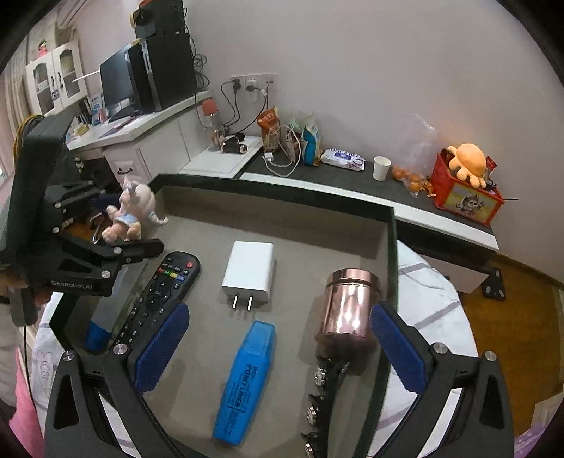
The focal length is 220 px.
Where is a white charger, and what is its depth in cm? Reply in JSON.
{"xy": [249, 271], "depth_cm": 18.1}
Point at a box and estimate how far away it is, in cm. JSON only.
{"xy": [455, 196], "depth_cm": 63.1}
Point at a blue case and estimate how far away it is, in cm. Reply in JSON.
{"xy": [253, 360], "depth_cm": 13.9}
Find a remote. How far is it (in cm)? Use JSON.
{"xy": [155, 325], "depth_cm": 8.0}
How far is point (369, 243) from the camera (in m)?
0.208
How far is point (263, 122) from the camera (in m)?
0.848
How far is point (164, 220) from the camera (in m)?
0.204
